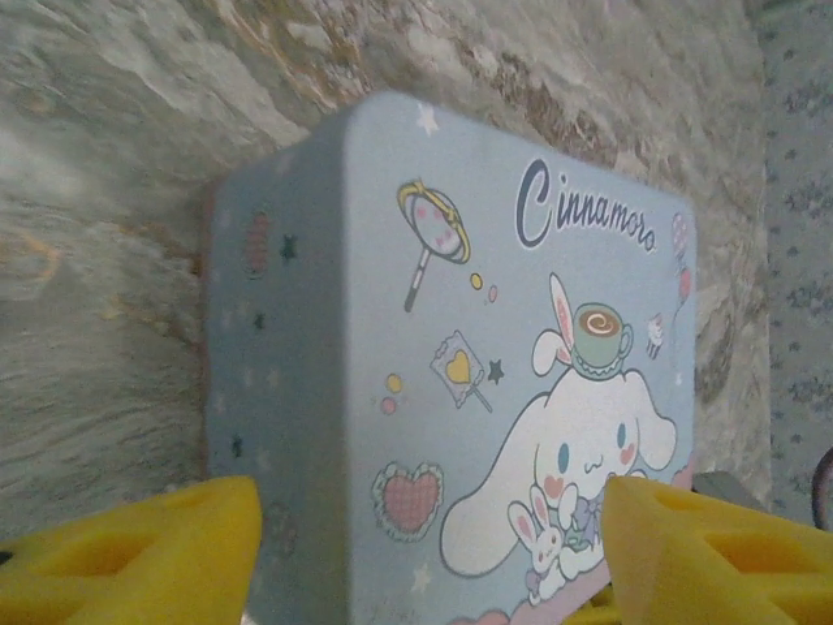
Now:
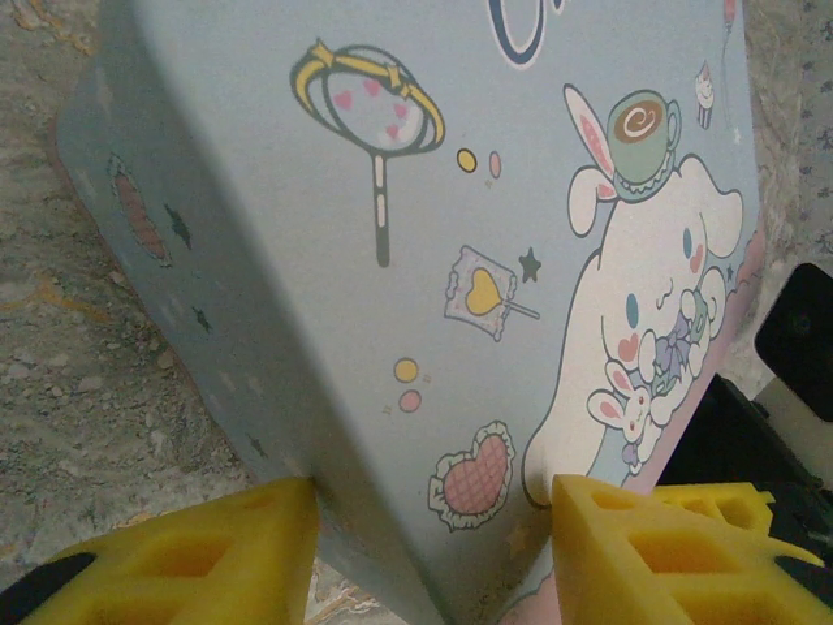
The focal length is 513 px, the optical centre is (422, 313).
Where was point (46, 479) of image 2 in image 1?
out of view
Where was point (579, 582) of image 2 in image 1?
on the gripper
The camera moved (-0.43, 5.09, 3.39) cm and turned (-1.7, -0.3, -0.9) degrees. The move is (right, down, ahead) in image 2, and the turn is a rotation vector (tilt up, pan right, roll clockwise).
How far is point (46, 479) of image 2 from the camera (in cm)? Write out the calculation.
In image 1: out of view, so can't triangulate
Depth by eye ≈ 10.2 cm
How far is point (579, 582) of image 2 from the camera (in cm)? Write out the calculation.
In image 1: it moves with the camera, so can't triangulate
Depth by eye ≈ 7.4 cm
